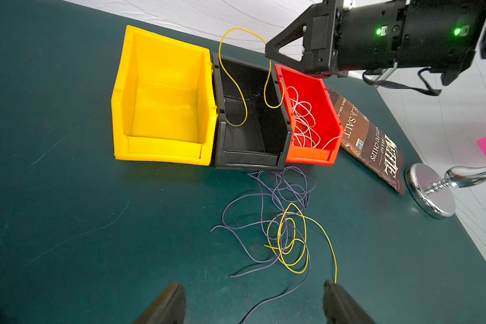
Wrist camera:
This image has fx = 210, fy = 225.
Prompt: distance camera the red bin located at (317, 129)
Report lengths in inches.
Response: 17.4 inches.

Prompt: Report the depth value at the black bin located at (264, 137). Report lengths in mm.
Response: 394 millimeters.

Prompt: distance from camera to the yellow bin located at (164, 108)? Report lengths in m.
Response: 0.347 meters.

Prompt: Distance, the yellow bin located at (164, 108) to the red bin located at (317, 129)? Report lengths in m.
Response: 0.302 meters.

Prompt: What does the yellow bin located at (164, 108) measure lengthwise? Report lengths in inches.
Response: 7.2 inches.

